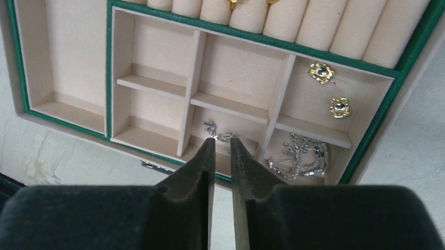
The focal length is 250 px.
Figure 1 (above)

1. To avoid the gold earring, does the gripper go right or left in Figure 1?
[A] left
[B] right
A
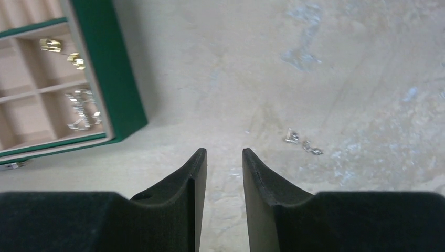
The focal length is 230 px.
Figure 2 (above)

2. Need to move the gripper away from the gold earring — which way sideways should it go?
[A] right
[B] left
A
